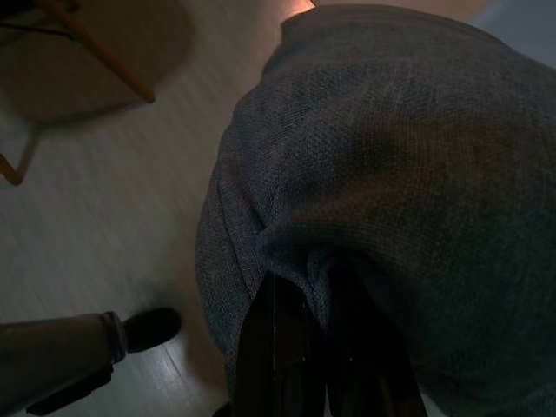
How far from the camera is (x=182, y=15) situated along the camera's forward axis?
0.893 metres

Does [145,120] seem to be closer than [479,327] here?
No

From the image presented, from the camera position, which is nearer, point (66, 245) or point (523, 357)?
point (523, 357)

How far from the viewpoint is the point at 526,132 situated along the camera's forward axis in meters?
0.078

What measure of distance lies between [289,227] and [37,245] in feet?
2.764

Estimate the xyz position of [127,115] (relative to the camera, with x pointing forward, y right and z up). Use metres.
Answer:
(0.843, -0.362, 0.214)

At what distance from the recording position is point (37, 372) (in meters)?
0.307

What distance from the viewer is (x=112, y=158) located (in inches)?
31.65

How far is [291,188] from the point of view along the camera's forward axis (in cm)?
8.1

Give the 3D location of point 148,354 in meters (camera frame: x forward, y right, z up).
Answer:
(0.678, -0.251, -0.290)

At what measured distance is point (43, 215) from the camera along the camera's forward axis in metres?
0.763

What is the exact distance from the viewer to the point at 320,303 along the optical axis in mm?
75

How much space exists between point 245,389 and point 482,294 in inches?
1.84

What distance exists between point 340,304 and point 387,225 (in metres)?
0.018

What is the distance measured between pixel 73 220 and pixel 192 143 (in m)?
0.304

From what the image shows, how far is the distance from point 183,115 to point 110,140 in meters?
0.178

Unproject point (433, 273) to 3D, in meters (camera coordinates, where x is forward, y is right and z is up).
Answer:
(0.064, 0.028, -0.013)

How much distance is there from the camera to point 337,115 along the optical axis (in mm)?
78

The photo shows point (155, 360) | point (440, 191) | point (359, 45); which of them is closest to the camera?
point (440, 191)

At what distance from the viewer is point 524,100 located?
8.5cm

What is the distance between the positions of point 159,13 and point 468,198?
1.021 meters

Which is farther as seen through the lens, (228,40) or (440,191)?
(228,40)

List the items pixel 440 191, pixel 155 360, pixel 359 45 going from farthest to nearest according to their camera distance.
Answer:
pixel 155 360 → pixel 359 45 → pixel 440 191
